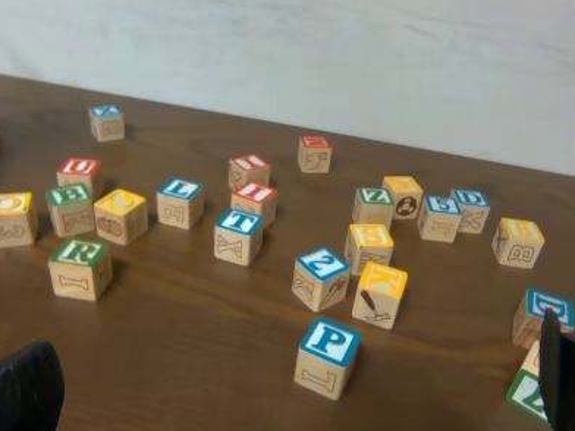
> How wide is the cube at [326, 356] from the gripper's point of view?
3.1 cm.
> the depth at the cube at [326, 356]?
26.9 cm.
